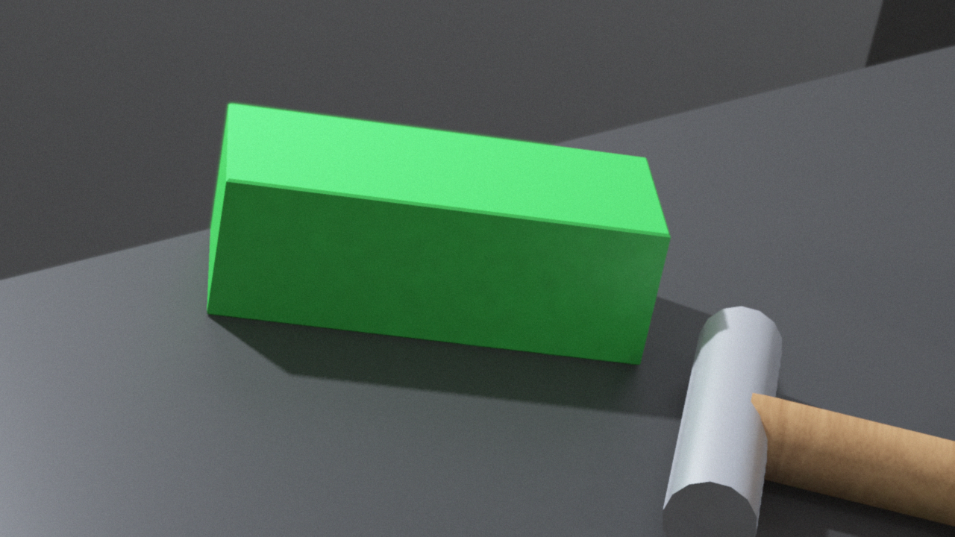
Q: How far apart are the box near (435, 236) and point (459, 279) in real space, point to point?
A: 1.7 cm
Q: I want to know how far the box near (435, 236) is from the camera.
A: 77.5 cm
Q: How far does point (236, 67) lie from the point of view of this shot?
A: 275.0 cm
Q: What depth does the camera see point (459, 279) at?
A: 78.3 cm
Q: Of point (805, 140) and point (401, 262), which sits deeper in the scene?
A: point (805, 140)
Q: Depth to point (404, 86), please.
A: 278.4 cm
